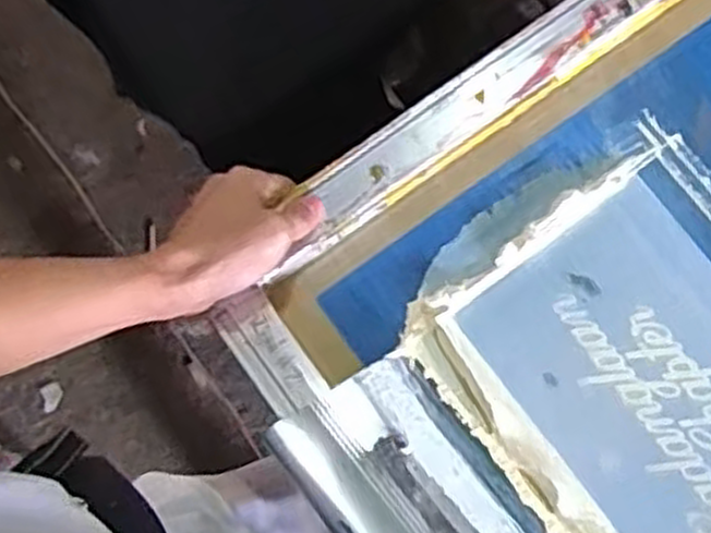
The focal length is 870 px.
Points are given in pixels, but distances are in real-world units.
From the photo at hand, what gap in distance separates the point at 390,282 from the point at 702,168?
23.8 cm

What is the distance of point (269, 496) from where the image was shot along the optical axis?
75.4cm

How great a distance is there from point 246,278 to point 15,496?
7.95 inches

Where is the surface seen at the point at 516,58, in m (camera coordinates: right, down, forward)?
(0.115, -0.145, 0.615)

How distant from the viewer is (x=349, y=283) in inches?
23.95

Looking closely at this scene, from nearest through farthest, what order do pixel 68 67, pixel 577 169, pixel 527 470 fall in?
pixel 527 470
pixel 577 169
pixel 68 67

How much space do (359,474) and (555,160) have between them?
26.3 centimetres

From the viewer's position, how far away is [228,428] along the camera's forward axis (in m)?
1.54

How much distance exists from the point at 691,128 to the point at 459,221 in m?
0.18

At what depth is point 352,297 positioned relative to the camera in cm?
60.5

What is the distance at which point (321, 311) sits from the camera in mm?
604

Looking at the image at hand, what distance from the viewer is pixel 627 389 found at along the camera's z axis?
0.57 m

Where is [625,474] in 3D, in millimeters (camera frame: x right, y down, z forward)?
(180, 139, 553)

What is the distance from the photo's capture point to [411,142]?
0.61 metres

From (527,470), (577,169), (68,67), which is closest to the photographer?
(527,470)

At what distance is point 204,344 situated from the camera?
5.123 ft

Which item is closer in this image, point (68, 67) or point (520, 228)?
point (520, 228)

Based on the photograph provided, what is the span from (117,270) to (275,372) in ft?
0.39

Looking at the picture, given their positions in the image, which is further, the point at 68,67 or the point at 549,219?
the point at 68,67

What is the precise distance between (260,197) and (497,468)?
0.757ft

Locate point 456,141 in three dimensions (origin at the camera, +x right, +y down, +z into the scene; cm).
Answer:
(7.2, -8.6, 60.8)

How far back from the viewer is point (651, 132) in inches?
24.19
